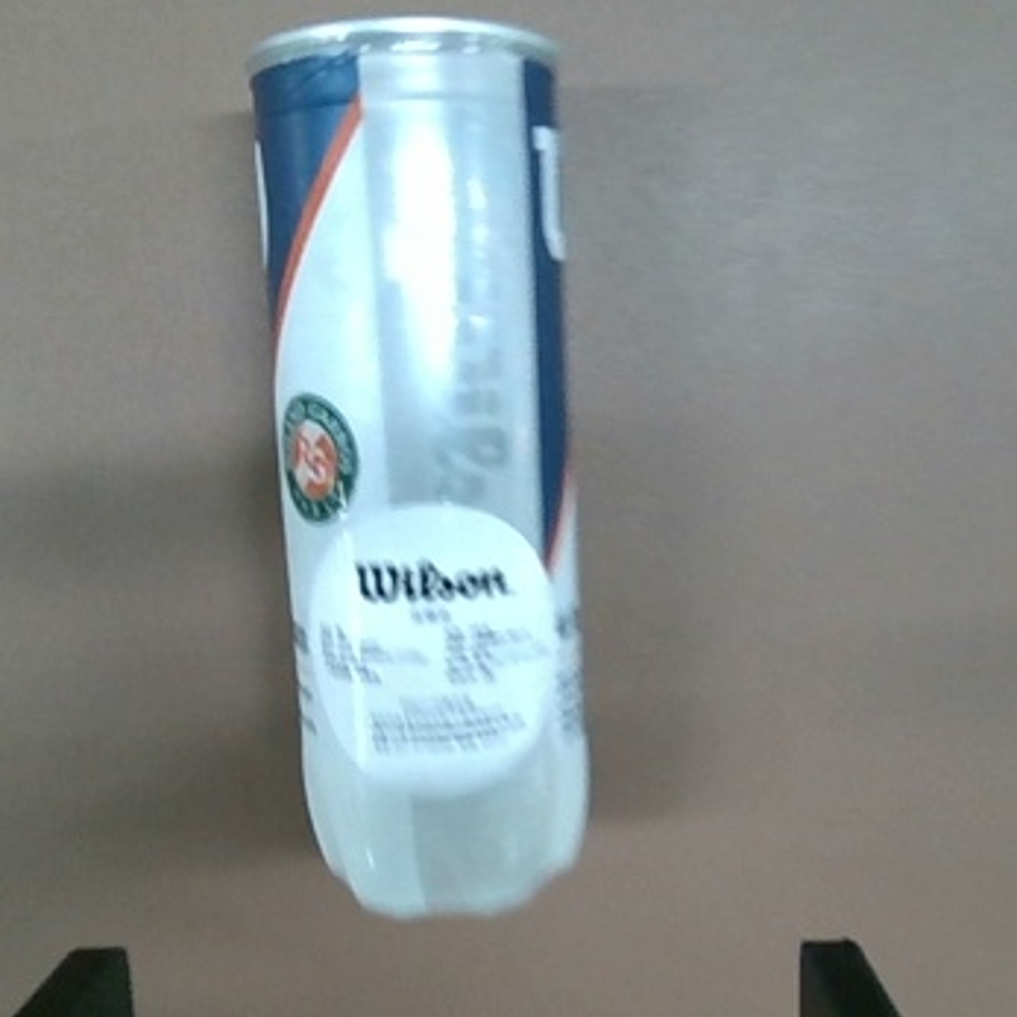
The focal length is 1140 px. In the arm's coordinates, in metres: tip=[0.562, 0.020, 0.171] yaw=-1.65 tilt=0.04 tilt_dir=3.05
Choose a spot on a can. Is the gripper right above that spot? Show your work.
Can: pixel (408, 145)
Where the gripper would land: (493, 729)
Offset right in the picture ≈ -0.016 m
Offset up in the picture ≈ 0.133 m
Picture right, in the arm's axes = (cos(yaw), sin(yaw)) = (cos(-1.65), sin(-1.65)) = (-0.079, -0.997)
Picture up, in the arm's axes = (-sin(yaw), cos(yaw)) = (0.997, -0.079)
Move = offset right × picture right + offset up × picture up = -0.016 × (-0.079, -0.997) + 0.133 × (0.997, -0.079) = (0.134, 0.005) m
Target = tip + move = (0.562, 0.020) + (0.134, 0.005) = (0.696, 0.025) m
Length of the move = √(0.134² + 0.005²) = 0.134 m
Lined up (within 0.02 m)? 0.134 ≥ 0.02, so no
